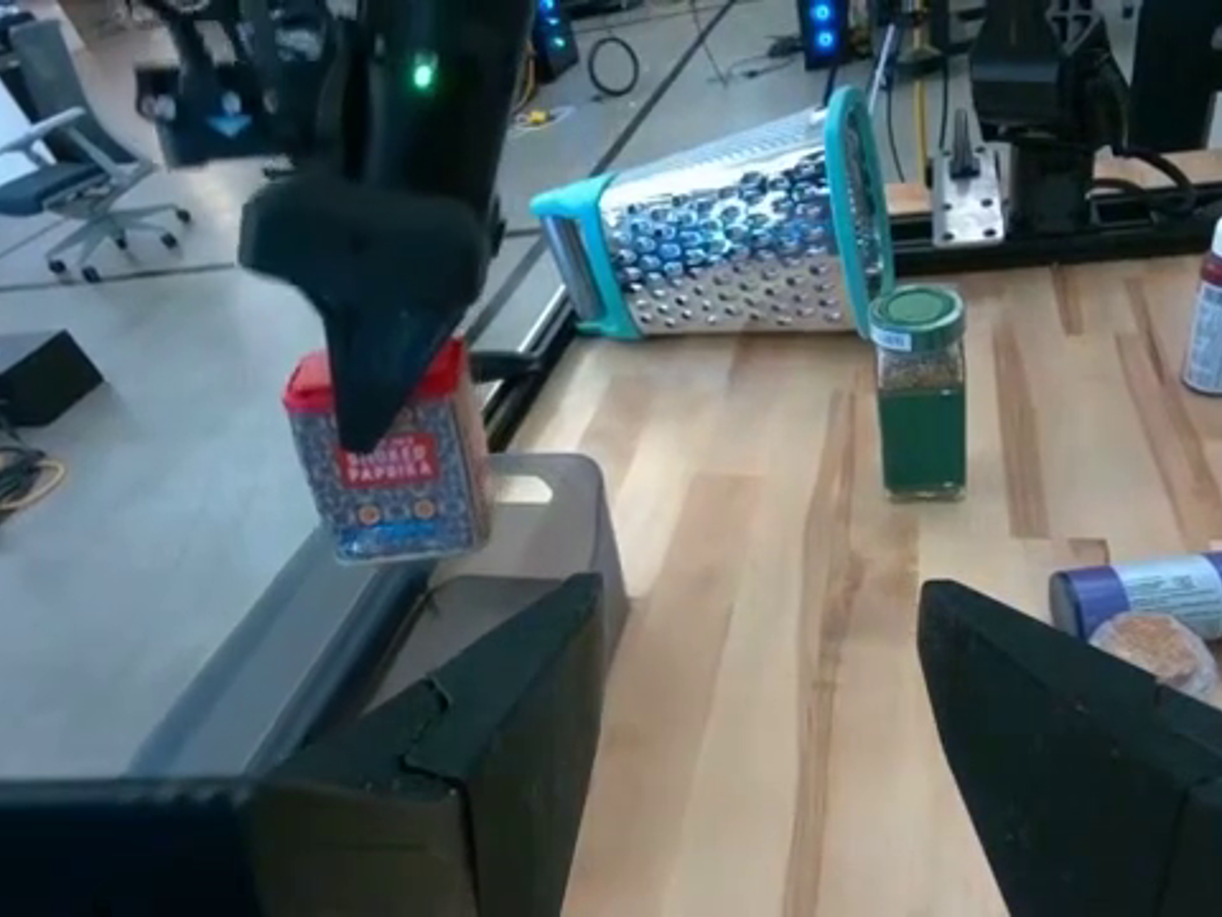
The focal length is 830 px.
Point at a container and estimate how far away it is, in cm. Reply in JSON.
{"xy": [403, 495], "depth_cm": 32.6}
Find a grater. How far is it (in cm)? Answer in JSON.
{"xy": [724, 240], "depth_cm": 53.8}
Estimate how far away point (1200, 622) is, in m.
0.326
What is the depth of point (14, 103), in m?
3.825
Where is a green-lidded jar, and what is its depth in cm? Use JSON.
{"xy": [917, 317], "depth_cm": 38.3}
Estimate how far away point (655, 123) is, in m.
3.709
